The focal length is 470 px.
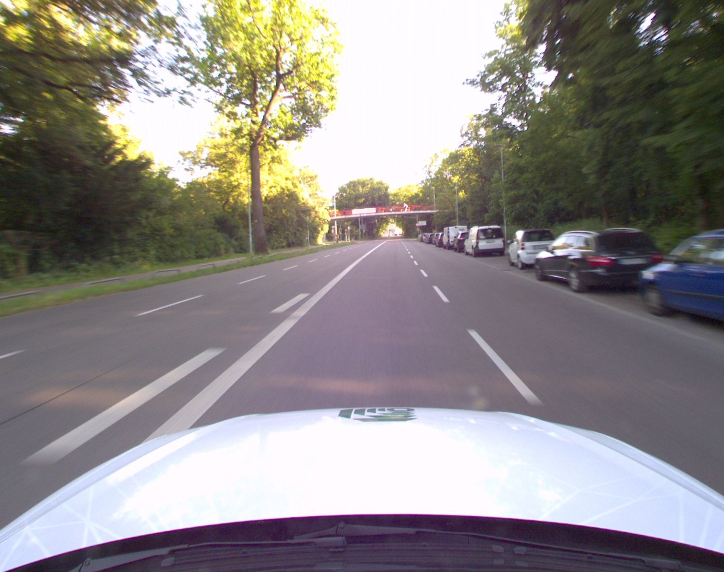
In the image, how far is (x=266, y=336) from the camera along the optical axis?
7153mm

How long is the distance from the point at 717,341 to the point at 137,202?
65.4ft

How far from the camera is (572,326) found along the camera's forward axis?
7447 mm

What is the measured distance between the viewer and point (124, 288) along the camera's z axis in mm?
14406

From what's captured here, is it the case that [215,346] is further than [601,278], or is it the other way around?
[601,278]

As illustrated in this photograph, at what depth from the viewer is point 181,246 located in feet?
98.0

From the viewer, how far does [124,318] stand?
9.07m

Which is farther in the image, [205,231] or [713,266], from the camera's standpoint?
[205,231]

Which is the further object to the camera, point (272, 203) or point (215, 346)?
point (272, 203)

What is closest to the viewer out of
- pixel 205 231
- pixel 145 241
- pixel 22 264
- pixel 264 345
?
pixel 264 345

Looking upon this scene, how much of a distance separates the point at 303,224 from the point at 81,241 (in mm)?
38881

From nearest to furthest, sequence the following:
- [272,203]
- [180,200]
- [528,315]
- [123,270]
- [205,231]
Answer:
[528,315] → [123,270] → [180,200] → [205,231] → [272,203]

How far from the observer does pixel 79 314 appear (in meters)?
9.81

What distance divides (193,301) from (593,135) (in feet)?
41.3

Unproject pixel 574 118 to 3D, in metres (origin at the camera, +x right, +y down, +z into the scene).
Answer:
(7.49, -5.85, 15.72)

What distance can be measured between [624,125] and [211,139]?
45.8 metres

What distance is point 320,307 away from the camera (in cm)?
961

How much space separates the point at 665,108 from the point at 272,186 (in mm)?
39760

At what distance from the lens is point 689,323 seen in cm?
744

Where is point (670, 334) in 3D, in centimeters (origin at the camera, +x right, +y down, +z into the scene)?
(446, 66, 678)

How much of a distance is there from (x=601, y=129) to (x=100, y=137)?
65.7 feet

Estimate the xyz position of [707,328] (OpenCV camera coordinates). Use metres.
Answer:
(5.18, 0.61, 7.02)

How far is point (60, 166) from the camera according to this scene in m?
18.0
